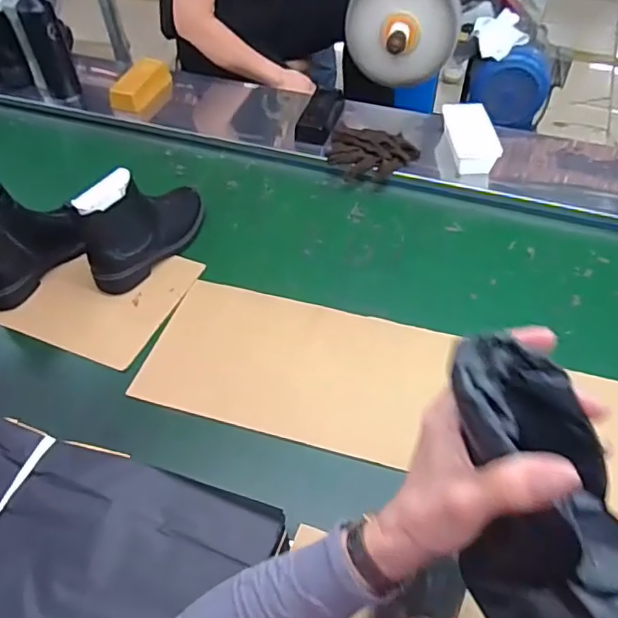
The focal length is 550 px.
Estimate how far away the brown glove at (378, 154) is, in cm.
107.6
